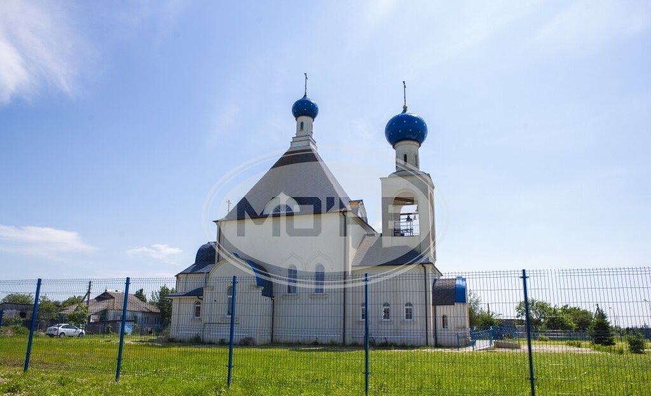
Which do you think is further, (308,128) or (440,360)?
(308,128)

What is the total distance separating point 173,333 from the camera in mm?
18141

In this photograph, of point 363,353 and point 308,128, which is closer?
point 363,353

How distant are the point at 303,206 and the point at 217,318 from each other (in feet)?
23.4

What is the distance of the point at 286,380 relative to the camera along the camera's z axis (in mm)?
9094

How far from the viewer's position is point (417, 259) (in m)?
22.5

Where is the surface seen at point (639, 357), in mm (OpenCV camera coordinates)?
(8349, 4238, 12211)

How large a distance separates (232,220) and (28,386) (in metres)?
17.3

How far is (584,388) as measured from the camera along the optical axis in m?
8.69

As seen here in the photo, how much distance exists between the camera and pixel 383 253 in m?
23.5

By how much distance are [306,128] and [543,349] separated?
74.5ft

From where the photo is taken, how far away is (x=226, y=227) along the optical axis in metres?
25.9

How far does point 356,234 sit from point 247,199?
263 inches

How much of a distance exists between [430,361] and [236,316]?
35.5 ft

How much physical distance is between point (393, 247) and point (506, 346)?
23.7 feet

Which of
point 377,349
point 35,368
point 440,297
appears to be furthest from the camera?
point 440,297

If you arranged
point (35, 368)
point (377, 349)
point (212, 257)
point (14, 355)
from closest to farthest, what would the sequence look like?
point (35, 368)
point (14, 355)
point (377, 349)
point (212, 257)

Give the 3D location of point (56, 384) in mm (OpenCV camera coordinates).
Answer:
(-5169, 3577, 8828)

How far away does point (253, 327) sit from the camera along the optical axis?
18844mm

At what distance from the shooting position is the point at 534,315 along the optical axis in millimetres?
9734

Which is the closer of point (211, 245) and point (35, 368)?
point (35, 368)

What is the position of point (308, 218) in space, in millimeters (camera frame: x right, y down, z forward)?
(-881, 1097, 24031)

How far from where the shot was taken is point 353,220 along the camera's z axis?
24.4 meters
